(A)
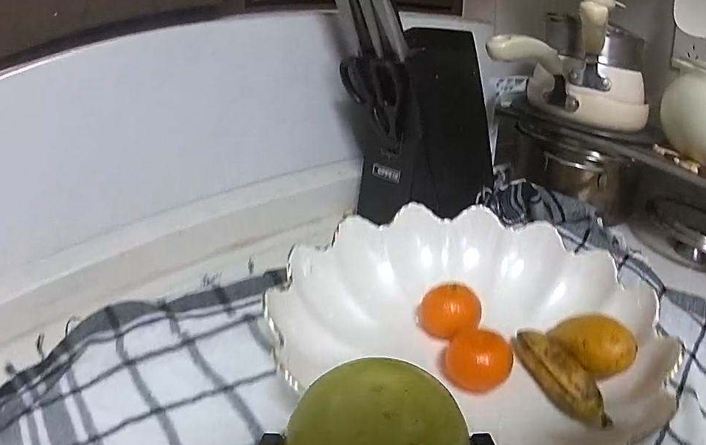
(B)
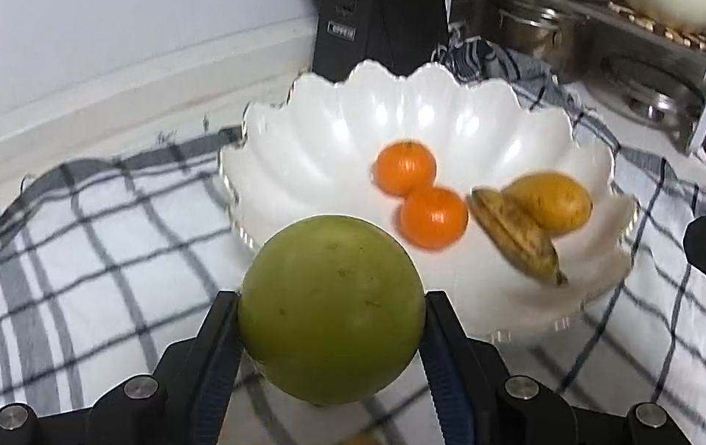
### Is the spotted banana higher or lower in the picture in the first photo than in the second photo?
lower

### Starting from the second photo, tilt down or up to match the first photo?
up

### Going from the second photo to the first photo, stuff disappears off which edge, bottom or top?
bottom

